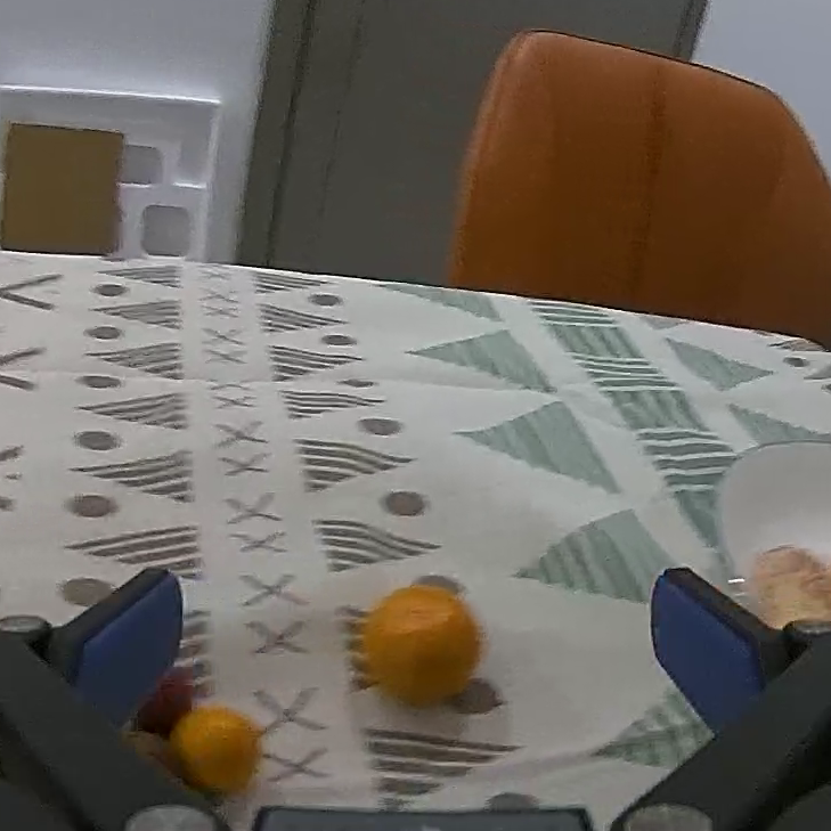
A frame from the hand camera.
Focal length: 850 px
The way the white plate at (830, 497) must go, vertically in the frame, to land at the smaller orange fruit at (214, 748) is down.
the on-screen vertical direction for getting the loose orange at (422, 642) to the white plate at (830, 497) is up
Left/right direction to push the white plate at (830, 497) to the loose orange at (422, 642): left.
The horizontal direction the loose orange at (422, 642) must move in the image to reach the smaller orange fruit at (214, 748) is left.
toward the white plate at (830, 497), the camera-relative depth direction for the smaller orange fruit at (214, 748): farther
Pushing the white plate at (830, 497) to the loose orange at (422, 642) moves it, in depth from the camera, closer
